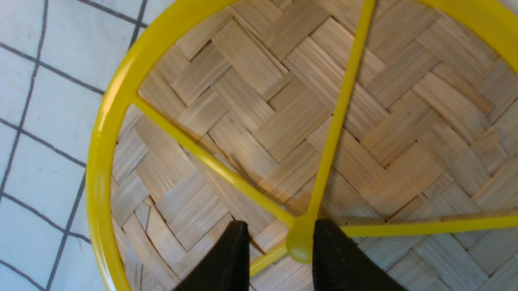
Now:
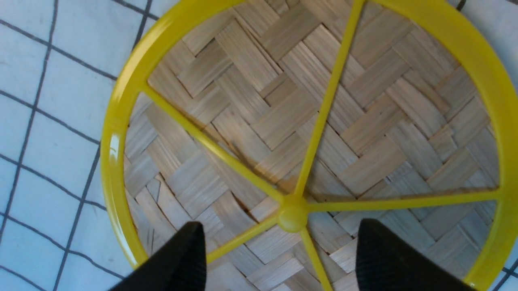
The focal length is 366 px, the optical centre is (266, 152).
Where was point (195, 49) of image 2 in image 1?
[189, 54]
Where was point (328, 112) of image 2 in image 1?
[345, 114]
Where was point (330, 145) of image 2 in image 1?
[348, 154]
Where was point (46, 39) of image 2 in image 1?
[34, 55]
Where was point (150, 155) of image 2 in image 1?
[139, 176]
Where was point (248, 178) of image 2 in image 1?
[251, 198]
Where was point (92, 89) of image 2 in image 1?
[81, 107]
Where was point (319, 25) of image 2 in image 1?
[329, 18]
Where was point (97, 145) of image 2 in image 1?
[83, 168]
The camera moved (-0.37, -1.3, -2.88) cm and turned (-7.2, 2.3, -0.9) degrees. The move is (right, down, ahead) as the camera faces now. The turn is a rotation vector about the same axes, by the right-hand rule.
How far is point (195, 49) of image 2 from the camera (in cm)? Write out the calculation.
In image 1: (189, 54)
Lens distortion: small
Without the rotation = (189, 54) rotated by (7.2, -2.3, 0.9) degrees = (172, 0)
Parallax in y = 0 - 49 = -49 px
Pixels from centre = 0 - 152 = -152 px
Depth = (focal length * move down - pixels from centre * move ahead) / parallax = (366 * (-1.3) - (-152) * (-2.88)) / (-49) = (-475.8 - 437.76) / (-49) = -913.56 / (-49) = 18.6 cm
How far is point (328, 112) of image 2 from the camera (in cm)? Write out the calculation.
In image 1: (345, 114)
Lens distortion: small
Without the rotation = (345, 114) rotated by (7.2, -2.3, 0.9) degrees = (332, 68)
Parallax in y = 68 - 112 = -44 px
Pixels from centre = 68 - 152 = -84 px
Depth = (focal length * move down - pixels from centre * move ahead) / parallax = (366 * (-1.3) - (-84) * (-2.88)) / (-44) = (-475.8 - 241.92) / (-44) = -717.72 / (-44) = 16.3 cm
